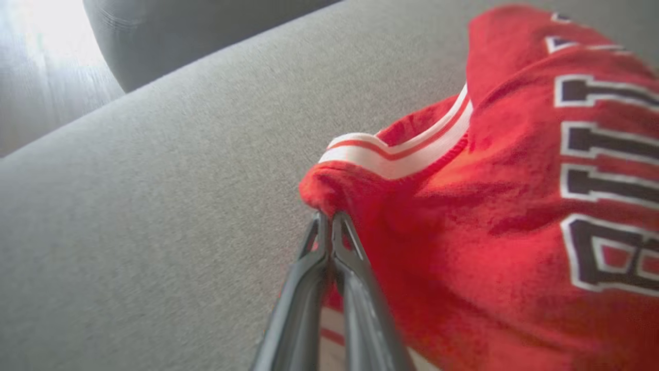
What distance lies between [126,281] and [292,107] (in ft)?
0.482

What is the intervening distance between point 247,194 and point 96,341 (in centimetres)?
11.3

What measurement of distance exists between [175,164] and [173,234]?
0.156 ft

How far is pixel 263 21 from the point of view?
0.313 metres

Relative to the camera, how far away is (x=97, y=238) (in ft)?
0.499

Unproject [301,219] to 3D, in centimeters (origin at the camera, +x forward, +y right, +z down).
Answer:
(14.5, -1.5, 2.4)

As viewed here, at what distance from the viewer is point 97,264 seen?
14.6 centimetres

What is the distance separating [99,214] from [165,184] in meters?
0.047

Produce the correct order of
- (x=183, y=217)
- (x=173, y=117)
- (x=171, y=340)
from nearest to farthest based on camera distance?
(x=171, y=340) < (x=183, y=217) < (x=173, y=117)

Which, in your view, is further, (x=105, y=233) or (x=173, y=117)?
(x=173, y=117)

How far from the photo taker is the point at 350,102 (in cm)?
17.7

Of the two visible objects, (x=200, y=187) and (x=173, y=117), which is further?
(x=173, y=117)

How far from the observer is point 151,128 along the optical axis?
18.5cm

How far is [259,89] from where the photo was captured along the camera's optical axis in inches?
7.58

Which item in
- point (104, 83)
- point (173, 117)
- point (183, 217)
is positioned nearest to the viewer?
point (183, 217)

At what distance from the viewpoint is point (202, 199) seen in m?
0.155

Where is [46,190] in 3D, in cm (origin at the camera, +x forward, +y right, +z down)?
(17.0, -20.1, 0.9)

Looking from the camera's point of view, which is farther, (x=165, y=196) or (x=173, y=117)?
(x=173, y=117)

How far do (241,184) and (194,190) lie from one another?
0.098ft

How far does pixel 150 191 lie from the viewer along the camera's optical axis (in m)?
0.161

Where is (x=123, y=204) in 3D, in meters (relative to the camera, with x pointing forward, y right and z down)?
(0.159, -0.132, 0.017)

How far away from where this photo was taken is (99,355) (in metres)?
0.127

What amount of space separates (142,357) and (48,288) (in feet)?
0.263
